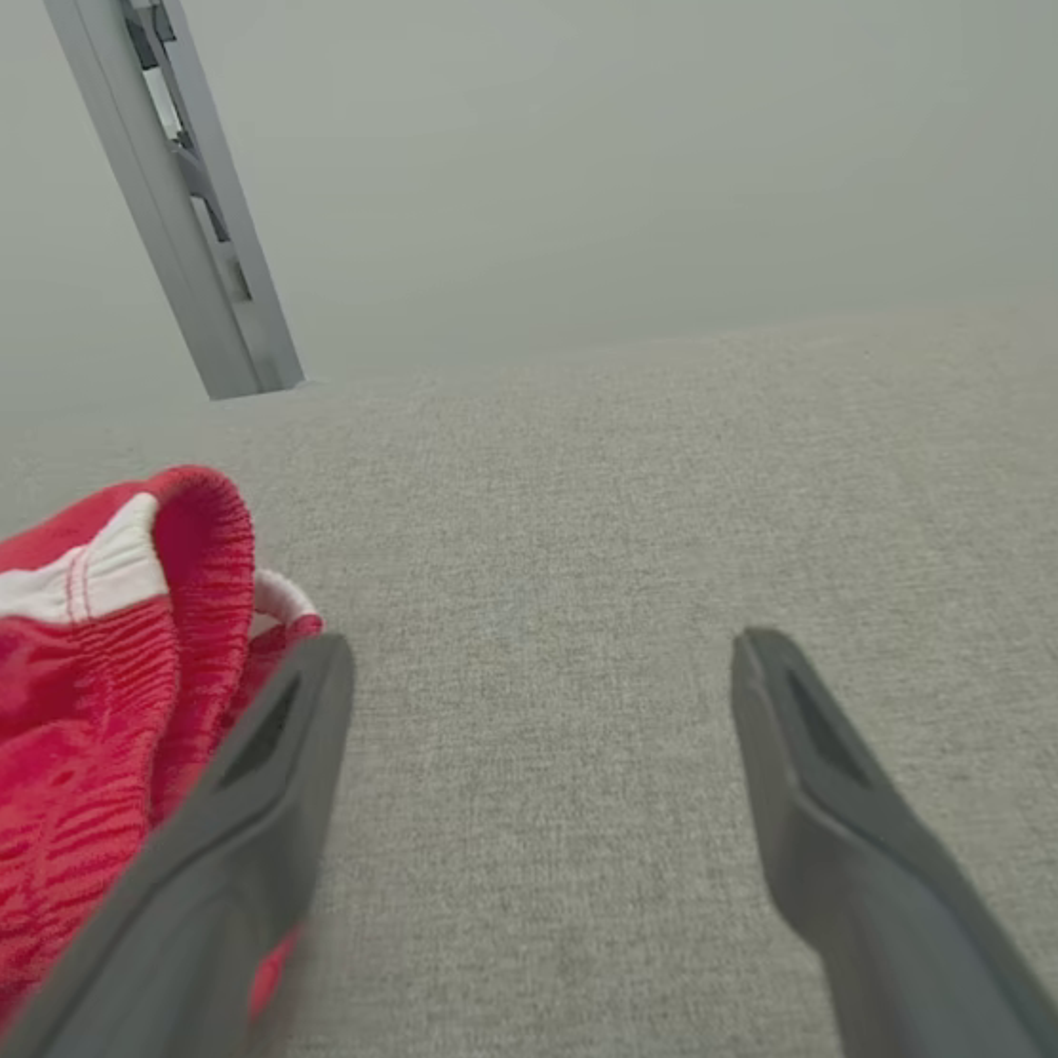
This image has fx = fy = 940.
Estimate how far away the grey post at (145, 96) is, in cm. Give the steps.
Real span ≈ 7.4 cm
Edge pixels: (92, 118), (202, 74)
Span in the image = √((202 − 92)² + (118 − 74)²) = 118 px
Depth = focal length × real span / span in the image = 940 × 7.4 / 118 = 58.9 cm
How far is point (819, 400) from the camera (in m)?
0.298
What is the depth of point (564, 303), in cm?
64.2
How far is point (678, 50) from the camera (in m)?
0.540
